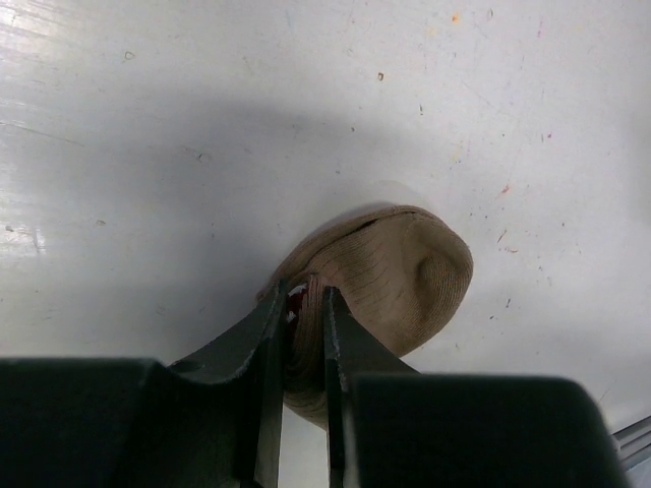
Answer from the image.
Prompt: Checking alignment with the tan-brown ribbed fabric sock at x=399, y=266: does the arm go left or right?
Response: Right

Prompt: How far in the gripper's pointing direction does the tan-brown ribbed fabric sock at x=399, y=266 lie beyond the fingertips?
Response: 2.5 cm

